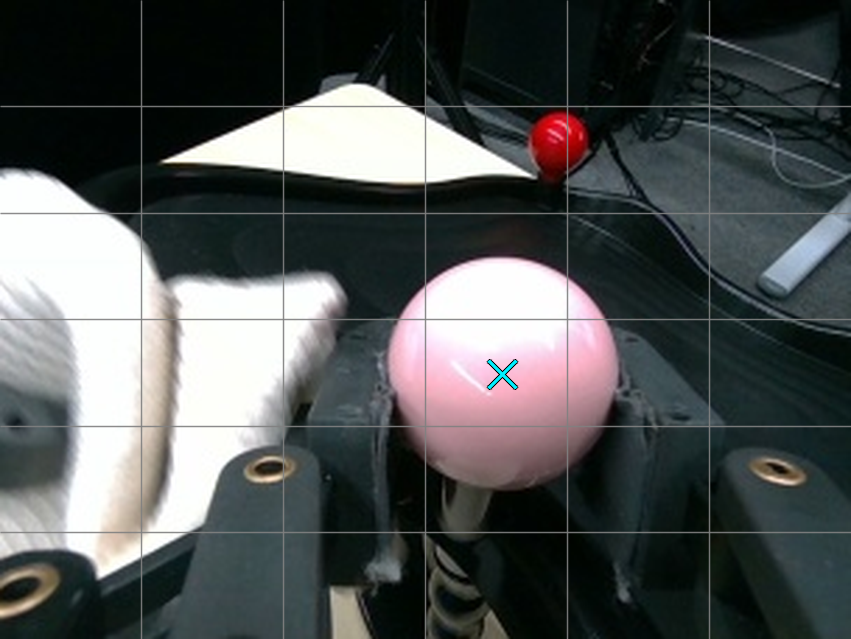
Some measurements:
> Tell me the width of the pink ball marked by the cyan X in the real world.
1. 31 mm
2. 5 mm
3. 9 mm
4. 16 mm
1. 31 mm
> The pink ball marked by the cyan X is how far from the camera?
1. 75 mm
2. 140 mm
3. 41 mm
1. 75 mm
